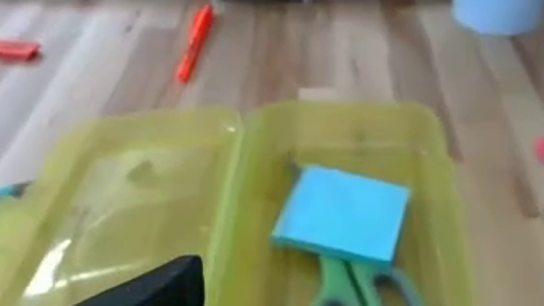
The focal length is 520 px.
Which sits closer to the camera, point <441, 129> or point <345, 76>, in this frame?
Point <441, 129>
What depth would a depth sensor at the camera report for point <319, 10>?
23.7 inches
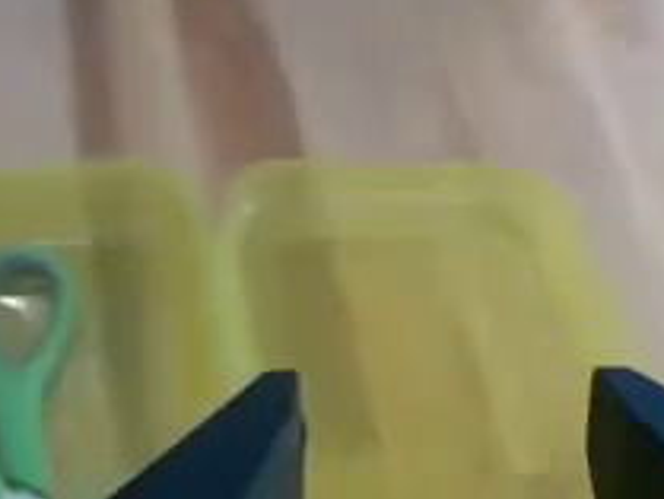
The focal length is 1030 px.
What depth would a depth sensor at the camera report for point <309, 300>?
14.9 inches
